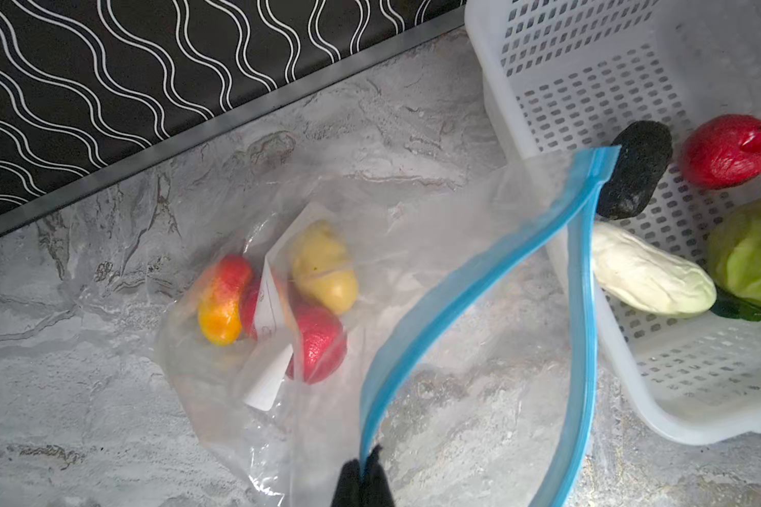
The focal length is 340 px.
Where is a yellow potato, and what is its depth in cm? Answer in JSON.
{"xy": [325, 280], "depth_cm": 30.1}
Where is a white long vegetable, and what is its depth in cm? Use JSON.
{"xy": [663, 284], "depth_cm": 27.7}
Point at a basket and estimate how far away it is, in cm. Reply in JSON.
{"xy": [588, 67], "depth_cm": 35.6}
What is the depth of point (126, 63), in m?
0.33
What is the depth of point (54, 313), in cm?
37.2
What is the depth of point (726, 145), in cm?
28.6
